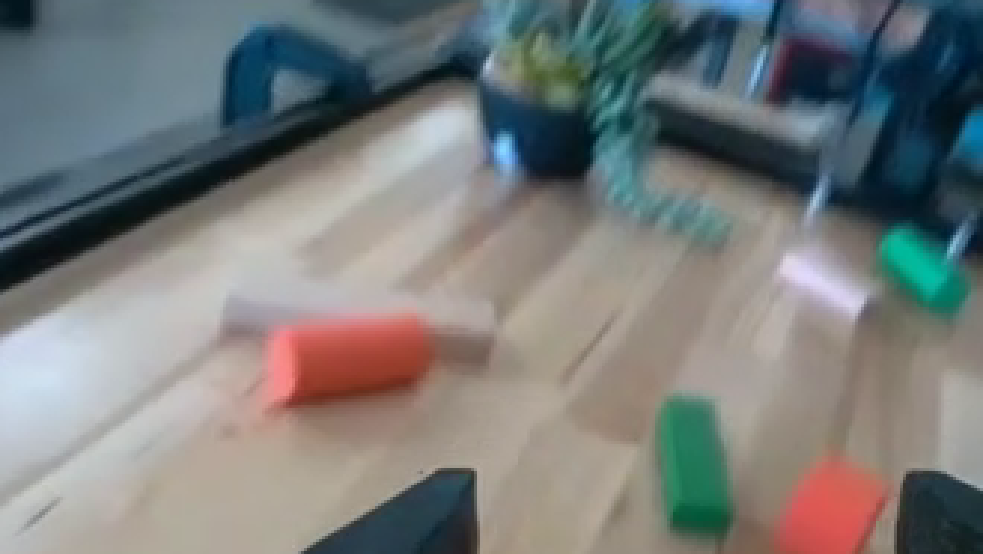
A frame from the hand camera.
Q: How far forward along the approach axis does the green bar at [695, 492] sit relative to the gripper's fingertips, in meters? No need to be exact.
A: 0.25
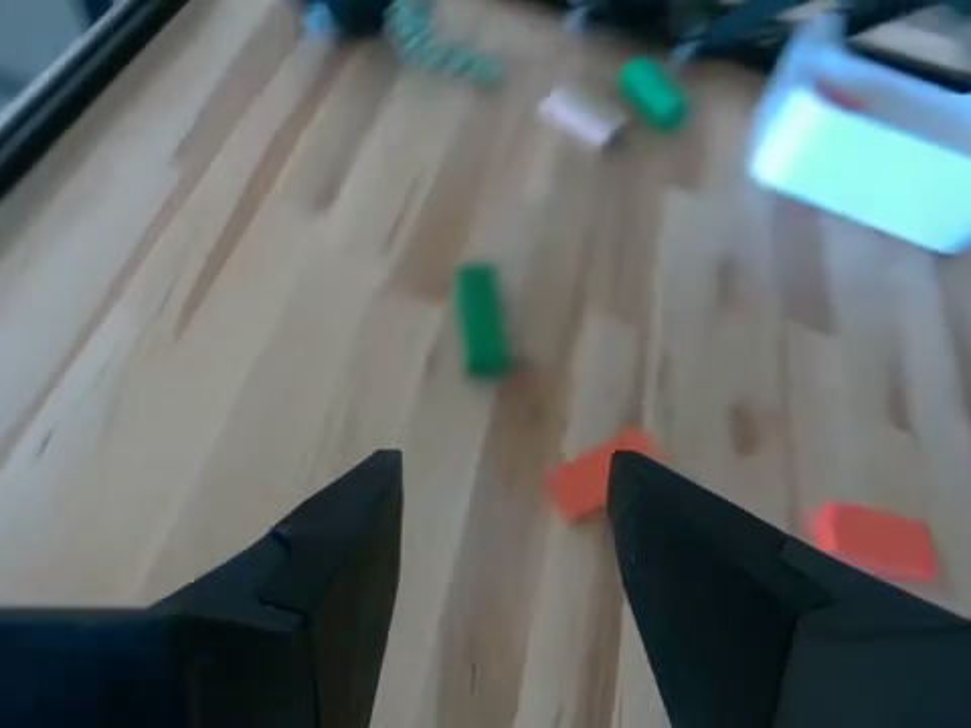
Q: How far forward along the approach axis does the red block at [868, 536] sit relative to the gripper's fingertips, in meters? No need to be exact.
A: 0.21
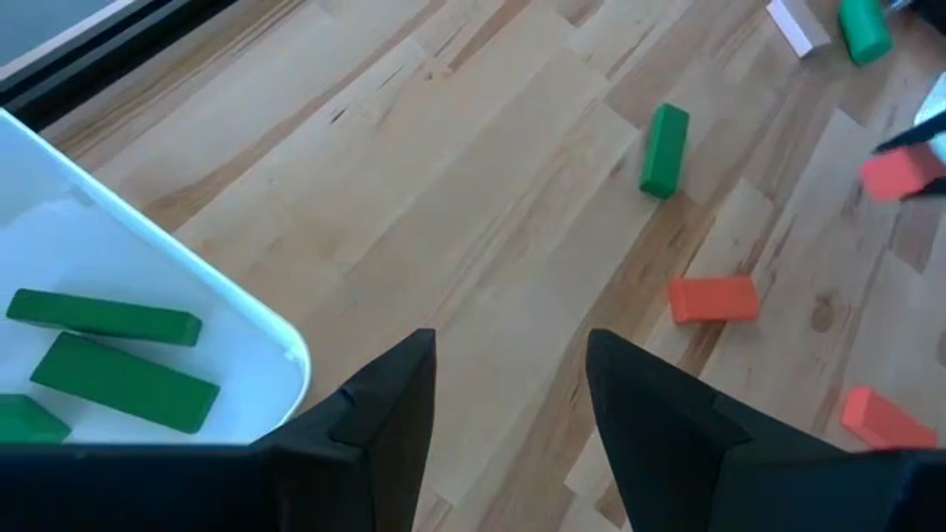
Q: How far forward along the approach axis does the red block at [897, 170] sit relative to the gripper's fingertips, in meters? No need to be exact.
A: 0.23
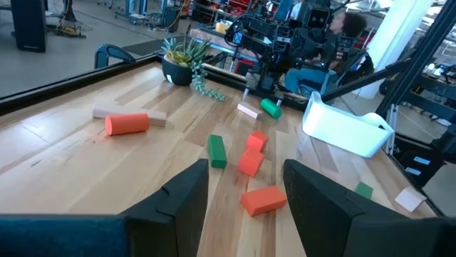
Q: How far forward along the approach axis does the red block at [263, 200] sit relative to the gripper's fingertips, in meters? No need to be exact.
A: 0.16
